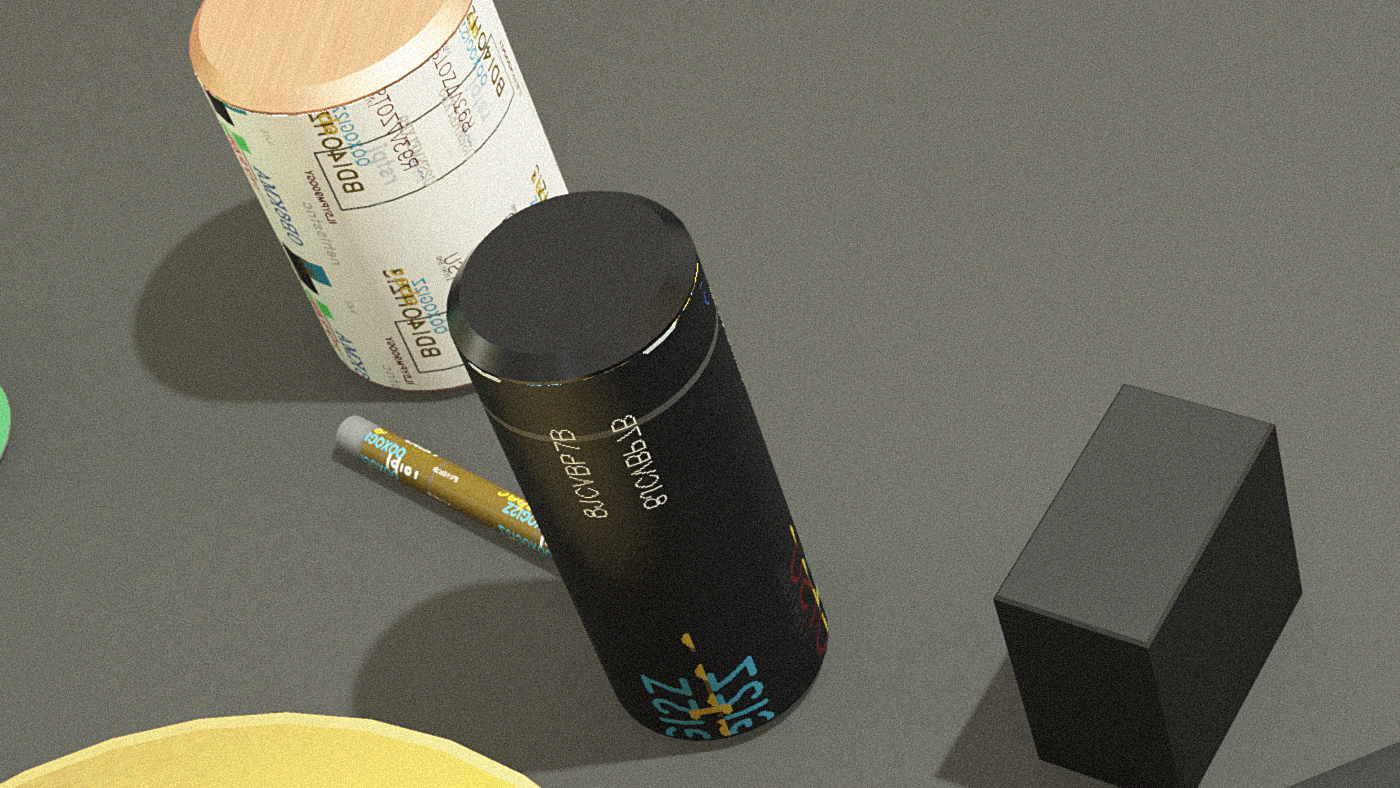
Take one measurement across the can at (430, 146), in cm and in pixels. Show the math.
Physical span ≈ 7.2 cm
Edges: (272, 225), (529, 97)
Apparent span = √((529 − 272)² + (225 − 97)²) = 287 px
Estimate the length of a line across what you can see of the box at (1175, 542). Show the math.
Physical span ≈ 8.8 cm
Edges: (1056, 764), (1244, 416)
Apparent span = √((1244 − 1056)² + (764 − 416)²) = 396 px
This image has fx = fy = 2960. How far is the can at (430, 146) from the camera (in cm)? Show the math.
Distance = focal length × physical span ÷ apparent span = 2960 × 7.2 ÷ 287 = 74.3 cm
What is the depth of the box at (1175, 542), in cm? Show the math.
Distance = focal length × physical span ÷ apparent span = 2960 × 8.8 ÷ 396 = 65.8 cm
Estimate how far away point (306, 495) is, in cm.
76.5
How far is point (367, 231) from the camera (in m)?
0.729
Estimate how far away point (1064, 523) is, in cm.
61.9
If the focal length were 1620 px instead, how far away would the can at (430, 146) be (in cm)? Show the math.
Distance = focal length × physical span ÷ apparent span = 1620 × 7.2 ÷ 287 = 40.6 cm
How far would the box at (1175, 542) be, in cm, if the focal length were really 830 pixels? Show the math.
Distance = focal length × physical span ÷ apparent span = 830 × 8.8 ÷ 396 = 18.4 cm
